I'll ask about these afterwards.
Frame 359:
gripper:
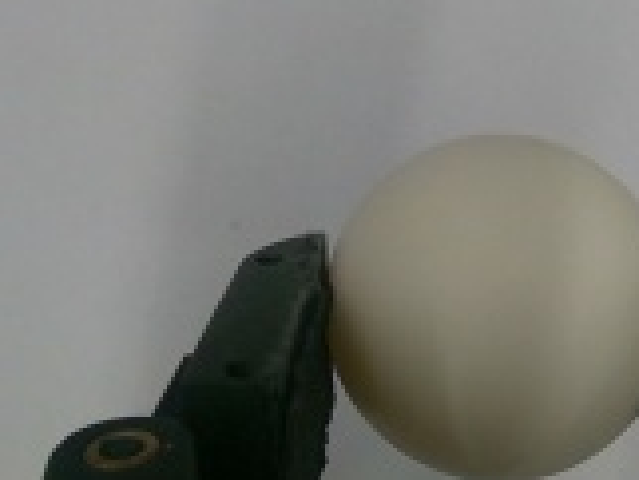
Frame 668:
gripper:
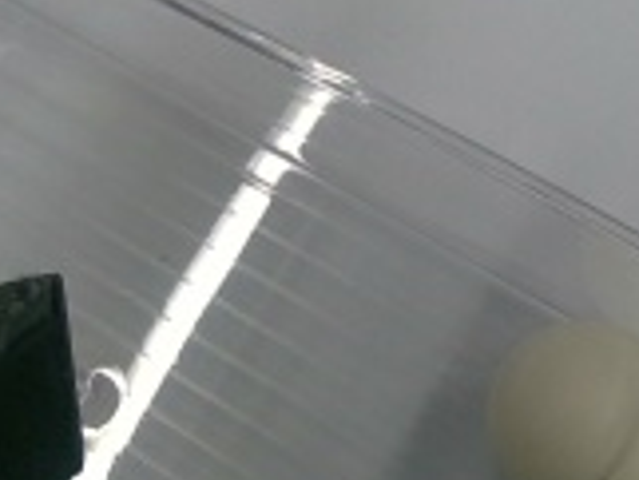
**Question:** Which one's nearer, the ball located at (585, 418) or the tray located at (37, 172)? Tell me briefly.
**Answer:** The ball.

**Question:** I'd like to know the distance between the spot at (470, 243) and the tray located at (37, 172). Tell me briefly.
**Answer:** My estimate is 0.118 metres.

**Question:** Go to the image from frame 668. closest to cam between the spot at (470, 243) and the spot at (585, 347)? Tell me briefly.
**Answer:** The spot at (585, 347) is the nearer one.

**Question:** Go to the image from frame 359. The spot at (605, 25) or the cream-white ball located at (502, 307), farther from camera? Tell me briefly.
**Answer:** The farther one is the spot at (605, 25).

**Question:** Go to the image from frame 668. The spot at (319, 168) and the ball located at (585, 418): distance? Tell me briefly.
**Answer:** Straight line: 0.099 metres.

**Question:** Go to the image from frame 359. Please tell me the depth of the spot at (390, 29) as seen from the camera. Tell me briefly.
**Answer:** That's 0.231 metres.

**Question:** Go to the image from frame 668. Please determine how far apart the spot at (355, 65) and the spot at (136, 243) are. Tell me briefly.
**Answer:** ~0.074 metres

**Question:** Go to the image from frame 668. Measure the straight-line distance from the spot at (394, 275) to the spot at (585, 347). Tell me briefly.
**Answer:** roughly 0.056 metres

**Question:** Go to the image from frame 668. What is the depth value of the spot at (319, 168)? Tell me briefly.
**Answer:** Estimated at 0.227 metres.

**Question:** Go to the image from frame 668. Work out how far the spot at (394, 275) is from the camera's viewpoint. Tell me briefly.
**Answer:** The spot at (394, 275) sits about 0.217 metres away.

